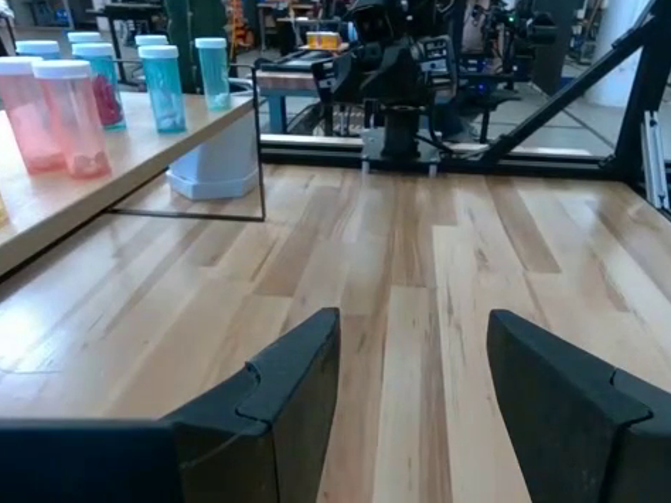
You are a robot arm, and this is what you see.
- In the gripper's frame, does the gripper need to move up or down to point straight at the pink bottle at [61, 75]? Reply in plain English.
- To aim directly at the pink bottle at [61, 75], the end effector must shift, in its own frame, up.
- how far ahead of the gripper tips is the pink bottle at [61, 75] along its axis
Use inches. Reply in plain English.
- The axial distance from the jaws to the pink bottle at [61, 75] is 6.1 in.
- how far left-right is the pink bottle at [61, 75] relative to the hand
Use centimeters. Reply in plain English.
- Compared with the fingertips, the pink bottle at [61, 75] sits off to the side by 17.6 cm left.
